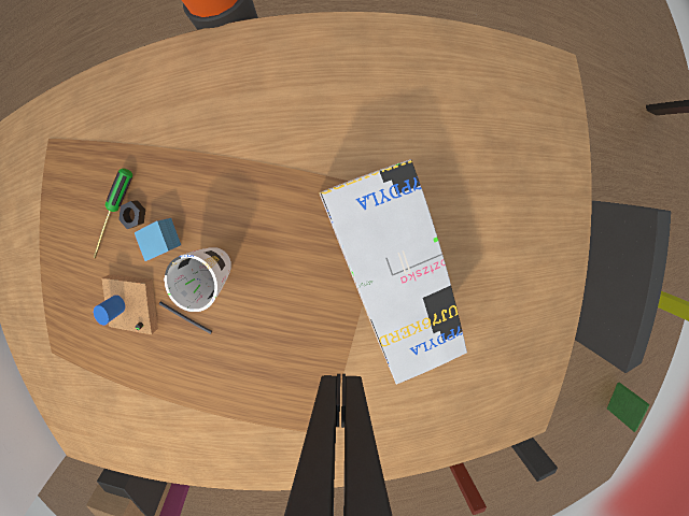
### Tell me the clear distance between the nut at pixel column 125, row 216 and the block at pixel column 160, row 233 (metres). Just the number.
0.011

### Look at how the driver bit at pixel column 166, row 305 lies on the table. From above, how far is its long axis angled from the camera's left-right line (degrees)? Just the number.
30

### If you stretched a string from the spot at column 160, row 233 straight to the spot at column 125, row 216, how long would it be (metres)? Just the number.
0.078

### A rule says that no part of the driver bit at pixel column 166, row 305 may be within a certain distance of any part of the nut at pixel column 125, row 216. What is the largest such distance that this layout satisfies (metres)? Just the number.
0.106

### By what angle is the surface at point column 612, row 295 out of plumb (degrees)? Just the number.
0

